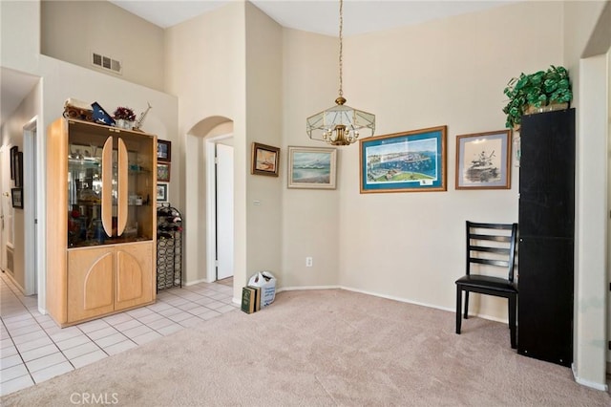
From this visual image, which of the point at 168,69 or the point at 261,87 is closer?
the point at 261,87

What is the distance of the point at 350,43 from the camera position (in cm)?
410

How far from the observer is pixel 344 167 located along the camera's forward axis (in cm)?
417

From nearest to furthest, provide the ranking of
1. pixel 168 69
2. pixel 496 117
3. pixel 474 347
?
pixel 474 347 → pixel 496 117 → pixel 168 69

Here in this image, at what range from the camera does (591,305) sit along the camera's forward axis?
2.01m

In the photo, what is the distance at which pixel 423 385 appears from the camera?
2004 millimetres

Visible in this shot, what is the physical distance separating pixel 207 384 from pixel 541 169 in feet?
9.86

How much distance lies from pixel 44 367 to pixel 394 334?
2.89m

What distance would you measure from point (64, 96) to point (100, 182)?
111cm

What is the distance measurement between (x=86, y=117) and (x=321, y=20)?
119 inches

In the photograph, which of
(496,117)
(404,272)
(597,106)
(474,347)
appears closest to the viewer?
(597,106)

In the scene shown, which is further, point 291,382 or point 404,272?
point 404,272

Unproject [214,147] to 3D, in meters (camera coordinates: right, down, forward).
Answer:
(-1.44, -0.88, 4.61)

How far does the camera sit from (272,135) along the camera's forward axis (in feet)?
13.0

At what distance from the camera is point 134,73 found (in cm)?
425

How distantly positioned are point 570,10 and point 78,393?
4825 millimetres

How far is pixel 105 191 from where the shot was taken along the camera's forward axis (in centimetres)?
322

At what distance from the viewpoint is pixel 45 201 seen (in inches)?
127

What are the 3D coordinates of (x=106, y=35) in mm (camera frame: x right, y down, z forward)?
(-2715, -2285, 3971)

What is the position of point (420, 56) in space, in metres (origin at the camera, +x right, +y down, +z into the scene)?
(1.42, -1.81, 3.61)

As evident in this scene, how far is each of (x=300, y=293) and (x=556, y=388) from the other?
2.66 meters

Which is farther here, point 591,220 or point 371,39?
point 371,39

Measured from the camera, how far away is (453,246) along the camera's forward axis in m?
3.38
